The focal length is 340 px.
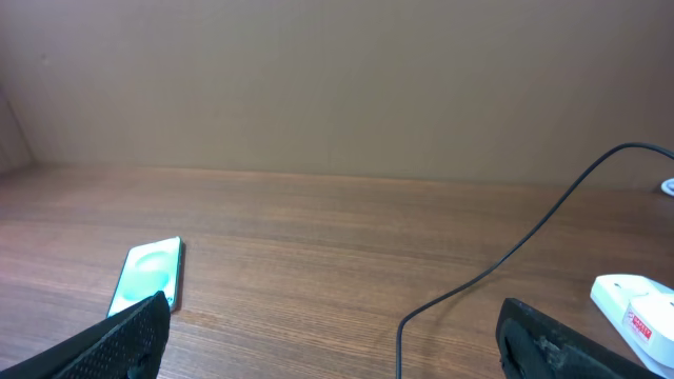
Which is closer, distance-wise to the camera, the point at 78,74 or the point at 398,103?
the point at 398,103

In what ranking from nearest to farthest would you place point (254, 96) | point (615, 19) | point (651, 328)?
point (651, 328) < point (615, 19) < point (254, 96)

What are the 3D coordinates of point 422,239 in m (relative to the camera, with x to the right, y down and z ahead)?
(0.116, 0.067, 0.447)

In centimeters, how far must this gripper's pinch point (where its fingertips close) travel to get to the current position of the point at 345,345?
23.5

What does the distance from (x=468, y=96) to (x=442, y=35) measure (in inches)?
3.99

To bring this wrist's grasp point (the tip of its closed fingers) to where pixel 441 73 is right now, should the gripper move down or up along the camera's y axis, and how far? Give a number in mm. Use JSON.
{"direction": "up", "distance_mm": 216}

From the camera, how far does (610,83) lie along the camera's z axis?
479 mm

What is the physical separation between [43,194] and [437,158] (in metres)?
0.78

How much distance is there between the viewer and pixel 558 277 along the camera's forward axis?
0.36 meters

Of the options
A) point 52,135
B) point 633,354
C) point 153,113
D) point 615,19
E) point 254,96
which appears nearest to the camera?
point 633,354

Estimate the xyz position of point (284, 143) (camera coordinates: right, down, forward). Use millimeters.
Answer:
(-95, -87, 666)

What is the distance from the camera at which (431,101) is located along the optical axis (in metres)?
0.56

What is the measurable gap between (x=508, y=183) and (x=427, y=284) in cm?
30.5

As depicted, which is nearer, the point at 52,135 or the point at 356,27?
the point at 356,27

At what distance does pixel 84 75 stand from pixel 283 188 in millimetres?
517

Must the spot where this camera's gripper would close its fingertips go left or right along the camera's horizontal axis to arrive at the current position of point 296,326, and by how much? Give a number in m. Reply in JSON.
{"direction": "left", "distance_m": 0.036}

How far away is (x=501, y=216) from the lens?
484 mm

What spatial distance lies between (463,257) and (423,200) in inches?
5.97

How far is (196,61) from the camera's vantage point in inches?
25.13

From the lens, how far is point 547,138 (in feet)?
1.75

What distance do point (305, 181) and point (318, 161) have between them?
50 mm

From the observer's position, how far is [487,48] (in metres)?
0.50

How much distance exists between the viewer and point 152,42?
646 millimetres

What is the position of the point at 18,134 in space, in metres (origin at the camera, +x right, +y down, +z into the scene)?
(-0.798, -0.138, 0.856)

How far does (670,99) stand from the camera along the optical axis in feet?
1.54

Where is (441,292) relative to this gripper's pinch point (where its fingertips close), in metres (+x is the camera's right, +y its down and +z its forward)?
(0.113, 0.074, 0.262)

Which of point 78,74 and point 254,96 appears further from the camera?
point 78,74
